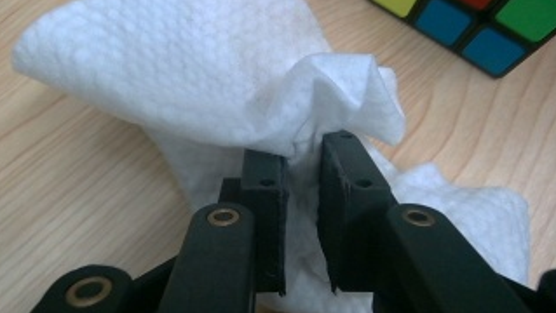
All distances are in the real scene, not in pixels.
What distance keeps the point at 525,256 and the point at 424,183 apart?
0.03 meters

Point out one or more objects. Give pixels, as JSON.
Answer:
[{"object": "crumpled white wipe", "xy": [180, 68]}]

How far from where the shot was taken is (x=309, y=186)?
9.3 cm

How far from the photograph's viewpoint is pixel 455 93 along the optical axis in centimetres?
13.0

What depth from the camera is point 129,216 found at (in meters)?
0.11

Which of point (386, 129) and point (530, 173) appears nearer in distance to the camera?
point (386, 129)

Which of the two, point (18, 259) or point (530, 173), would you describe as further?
point (530, 173)

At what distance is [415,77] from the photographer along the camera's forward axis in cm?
13.0

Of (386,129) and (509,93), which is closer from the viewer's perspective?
(386,129)

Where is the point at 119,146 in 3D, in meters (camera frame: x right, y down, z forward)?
(-0.048, -0.003, 0.112)

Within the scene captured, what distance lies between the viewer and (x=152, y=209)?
107 millimetres

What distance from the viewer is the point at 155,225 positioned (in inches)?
4.17

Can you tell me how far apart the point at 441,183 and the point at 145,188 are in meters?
0.09

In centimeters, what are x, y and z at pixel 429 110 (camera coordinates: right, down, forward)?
(5.0, -1.5, 12.6)

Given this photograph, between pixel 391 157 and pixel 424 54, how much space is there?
4.3 cm

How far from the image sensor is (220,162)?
9.1 centimetres

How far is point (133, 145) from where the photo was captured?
0.11m

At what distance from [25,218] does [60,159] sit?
1.9 cm
